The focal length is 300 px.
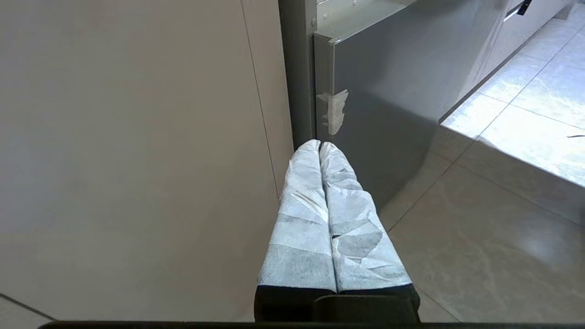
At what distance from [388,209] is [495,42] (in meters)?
0.82

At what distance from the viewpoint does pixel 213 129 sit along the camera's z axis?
53.6cm

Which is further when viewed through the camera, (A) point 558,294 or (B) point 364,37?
(A) point 558,294

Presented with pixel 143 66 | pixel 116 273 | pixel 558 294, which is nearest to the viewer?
pixel 143 66

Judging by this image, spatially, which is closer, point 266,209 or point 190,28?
point 190,28

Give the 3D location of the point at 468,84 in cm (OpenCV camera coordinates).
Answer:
(74.6, -35.9, 126.6)

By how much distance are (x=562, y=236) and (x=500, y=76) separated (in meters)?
1.03

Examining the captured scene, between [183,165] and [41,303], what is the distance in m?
0.31

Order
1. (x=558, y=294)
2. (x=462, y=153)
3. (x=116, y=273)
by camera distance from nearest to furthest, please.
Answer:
(x=116, y=273), (x=558, y=294), (x=462, y=153)

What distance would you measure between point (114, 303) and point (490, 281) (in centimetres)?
116.9

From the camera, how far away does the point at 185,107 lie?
1.548 feet

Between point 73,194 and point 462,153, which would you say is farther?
point 462,153

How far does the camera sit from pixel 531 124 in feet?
5.03

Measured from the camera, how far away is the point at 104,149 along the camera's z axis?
0.41 m

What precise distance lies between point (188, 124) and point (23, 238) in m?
0.28

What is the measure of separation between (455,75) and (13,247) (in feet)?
4.12

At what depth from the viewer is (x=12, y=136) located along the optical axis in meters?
0.34

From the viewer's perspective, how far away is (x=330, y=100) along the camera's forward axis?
0.60 metres

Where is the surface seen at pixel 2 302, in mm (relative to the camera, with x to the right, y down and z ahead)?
(-425, 195, 429)

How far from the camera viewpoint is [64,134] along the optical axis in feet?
1.22

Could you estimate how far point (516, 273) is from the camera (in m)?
1.07

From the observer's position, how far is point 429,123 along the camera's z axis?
1.14 m

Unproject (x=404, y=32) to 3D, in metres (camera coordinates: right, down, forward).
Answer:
(0.245, -0.301, 0.656)
